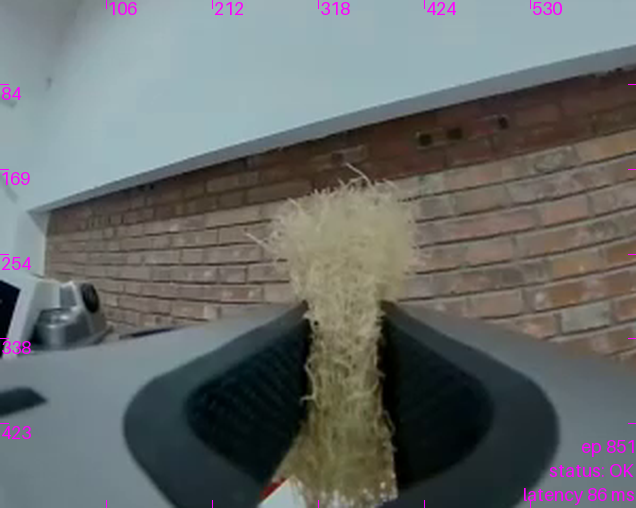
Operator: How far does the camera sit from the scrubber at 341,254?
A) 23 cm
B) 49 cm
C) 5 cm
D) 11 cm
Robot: D)
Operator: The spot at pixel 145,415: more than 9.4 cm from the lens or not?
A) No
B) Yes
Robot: A)
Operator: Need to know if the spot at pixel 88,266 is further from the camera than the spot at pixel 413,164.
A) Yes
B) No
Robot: A)
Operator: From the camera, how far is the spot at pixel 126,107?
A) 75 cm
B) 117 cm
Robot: B)
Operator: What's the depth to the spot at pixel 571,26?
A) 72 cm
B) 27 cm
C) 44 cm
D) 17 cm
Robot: C)
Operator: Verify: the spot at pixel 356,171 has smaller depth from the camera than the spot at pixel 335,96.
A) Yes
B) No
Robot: B)
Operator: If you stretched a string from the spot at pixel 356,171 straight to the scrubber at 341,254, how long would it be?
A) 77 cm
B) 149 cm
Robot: A)
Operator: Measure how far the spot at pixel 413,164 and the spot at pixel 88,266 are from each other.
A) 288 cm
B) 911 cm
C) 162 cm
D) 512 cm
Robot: C)
